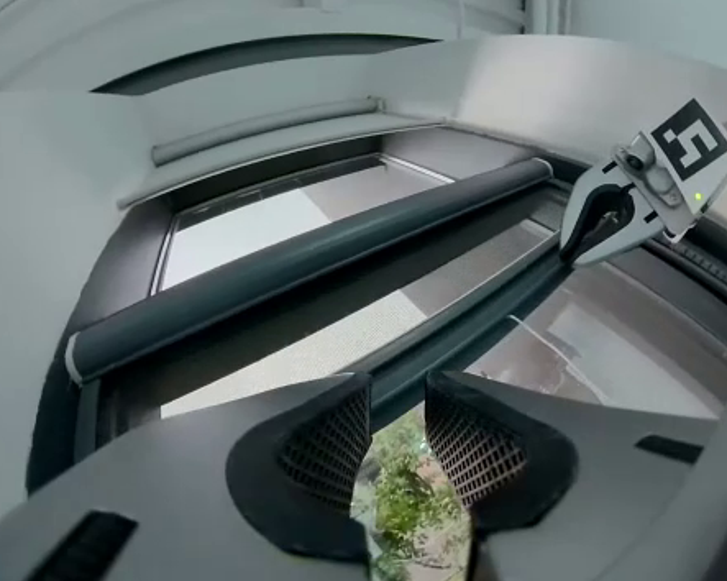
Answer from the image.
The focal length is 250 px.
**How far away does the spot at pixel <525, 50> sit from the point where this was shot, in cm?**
28 cm

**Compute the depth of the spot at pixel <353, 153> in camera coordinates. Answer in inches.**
33 in

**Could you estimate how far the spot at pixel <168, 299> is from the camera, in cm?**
21 cm

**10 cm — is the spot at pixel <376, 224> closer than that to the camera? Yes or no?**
No

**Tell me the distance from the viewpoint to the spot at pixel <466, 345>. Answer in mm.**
156 mm

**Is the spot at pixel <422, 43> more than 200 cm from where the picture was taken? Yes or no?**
No

